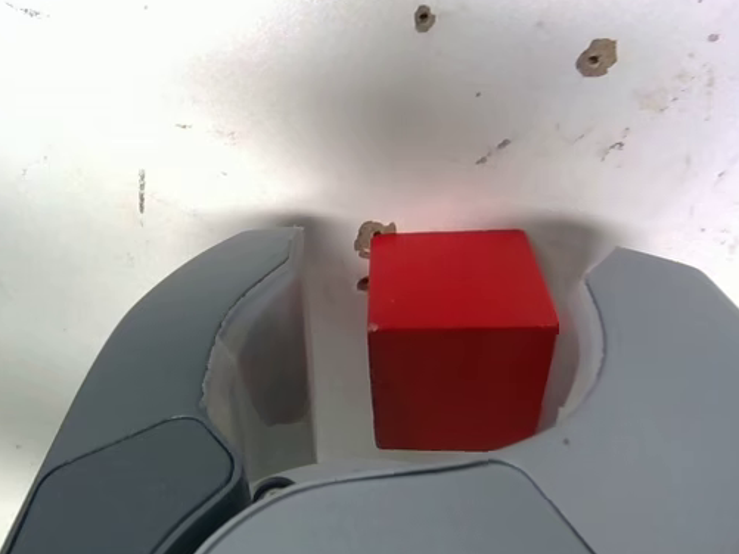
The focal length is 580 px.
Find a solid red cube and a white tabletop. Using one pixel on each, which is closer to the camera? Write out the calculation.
Solid red cube: at (463, 339), depth ≈ 11.8 cm
White tabletop: at (5, 304), depth ≈ 18.3 cm
Compare the depths: 11.8 < 18.3
Answer: solid red cube
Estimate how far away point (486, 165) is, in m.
0.140
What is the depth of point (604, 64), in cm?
12.4
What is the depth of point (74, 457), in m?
0.072
